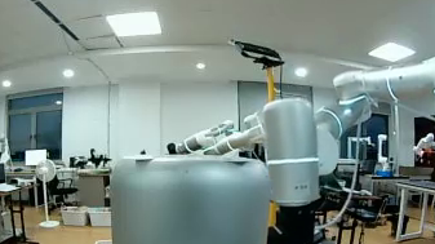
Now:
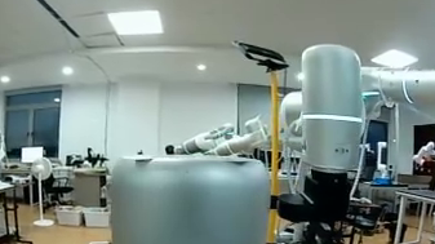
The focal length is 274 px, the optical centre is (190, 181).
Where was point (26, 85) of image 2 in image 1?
[28, 89]
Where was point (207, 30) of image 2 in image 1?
[205, 29]
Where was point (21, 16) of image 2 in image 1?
[21, 21]
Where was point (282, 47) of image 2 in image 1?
[278, 44]
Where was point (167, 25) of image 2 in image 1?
[165, 25]
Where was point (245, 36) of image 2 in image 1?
[242, 35]
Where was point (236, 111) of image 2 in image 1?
[237, 108]
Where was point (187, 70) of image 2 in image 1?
[187, 69]
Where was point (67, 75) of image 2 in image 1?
[68, 78]
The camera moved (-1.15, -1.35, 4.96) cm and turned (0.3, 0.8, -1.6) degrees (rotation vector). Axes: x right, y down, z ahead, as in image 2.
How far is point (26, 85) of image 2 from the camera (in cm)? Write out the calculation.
In image 1: (28, 89)
Lens distortion: too large to triangulate
Depth ~ 479.0 cm
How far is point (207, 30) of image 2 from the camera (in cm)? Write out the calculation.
In image 1: (205, 29)
Lens distortion: too large to triangulate
Depth ~ 306.9 cm
